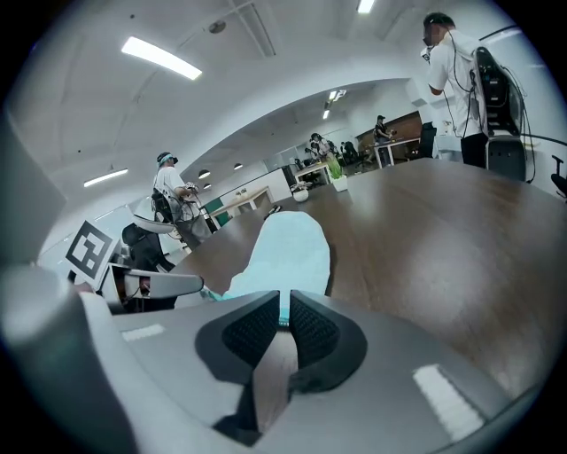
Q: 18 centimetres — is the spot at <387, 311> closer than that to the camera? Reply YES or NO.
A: YES
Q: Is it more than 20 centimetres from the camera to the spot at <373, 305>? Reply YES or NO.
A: NO
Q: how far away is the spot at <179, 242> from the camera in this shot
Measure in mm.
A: 4223 millimetres
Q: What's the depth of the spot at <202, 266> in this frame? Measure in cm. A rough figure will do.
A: 35 centimetres
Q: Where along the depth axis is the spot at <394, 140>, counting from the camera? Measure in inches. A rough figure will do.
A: 102 inches
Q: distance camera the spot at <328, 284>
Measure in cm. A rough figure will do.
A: 15 centimetres
